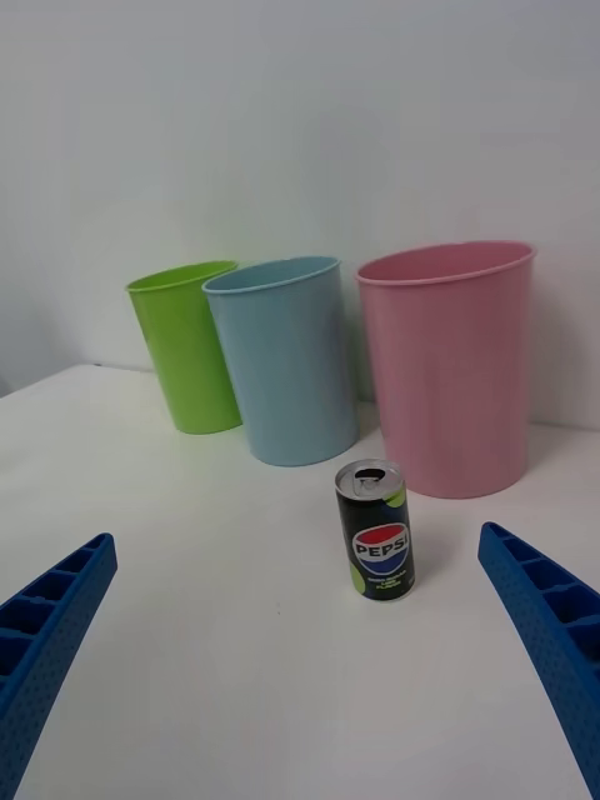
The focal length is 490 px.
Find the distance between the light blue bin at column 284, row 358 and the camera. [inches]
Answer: 21.3
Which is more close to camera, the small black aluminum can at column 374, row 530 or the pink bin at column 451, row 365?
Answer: small black aluminum can
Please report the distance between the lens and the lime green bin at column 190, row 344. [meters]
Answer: 0.663
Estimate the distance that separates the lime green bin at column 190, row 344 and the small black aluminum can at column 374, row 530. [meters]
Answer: 0.403
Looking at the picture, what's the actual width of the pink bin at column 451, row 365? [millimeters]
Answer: 142
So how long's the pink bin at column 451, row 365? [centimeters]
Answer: 26.5
